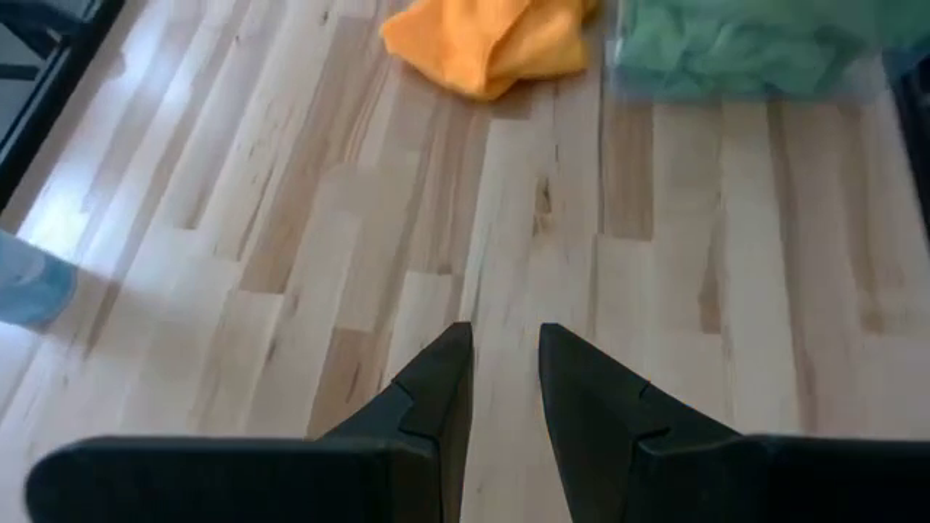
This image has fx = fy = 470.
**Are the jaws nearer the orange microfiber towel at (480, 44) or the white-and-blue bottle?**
orange microfiber towel

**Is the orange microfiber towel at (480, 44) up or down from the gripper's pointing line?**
up

